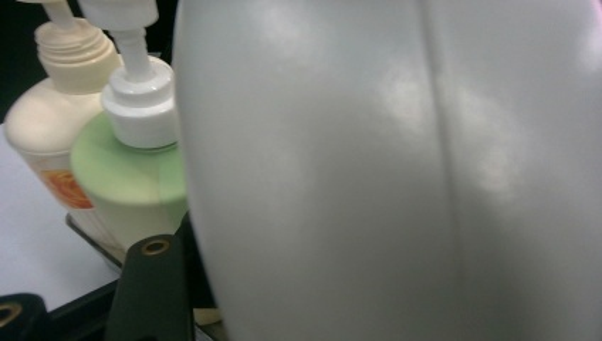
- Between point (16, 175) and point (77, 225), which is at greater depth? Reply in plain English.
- It would be point (16, 175).
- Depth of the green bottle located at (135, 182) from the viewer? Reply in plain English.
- Looks like 0.133 m.
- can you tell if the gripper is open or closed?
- not really, too little of it is clearly in view to say.
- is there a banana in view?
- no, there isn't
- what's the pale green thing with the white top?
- it's a pump bottle, like for soap or lotion.
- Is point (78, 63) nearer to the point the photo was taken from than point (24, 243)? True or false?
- true
